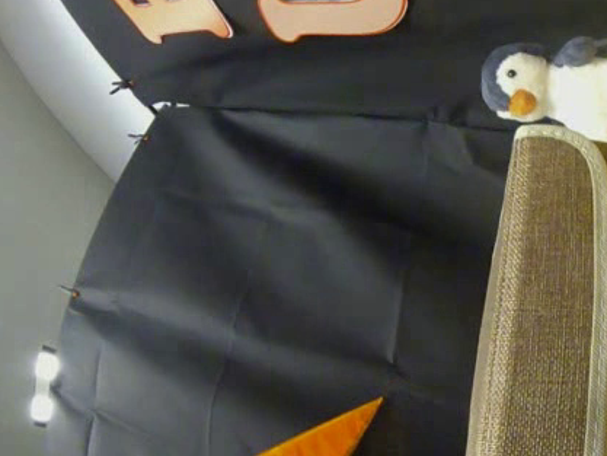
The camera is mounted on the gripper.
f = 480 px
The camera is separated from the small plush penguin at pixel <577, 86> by 42.2cm.
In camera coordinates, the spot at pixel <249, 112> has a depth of 126.1cm.
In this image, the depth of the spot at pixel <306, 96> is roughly 112.7cm.
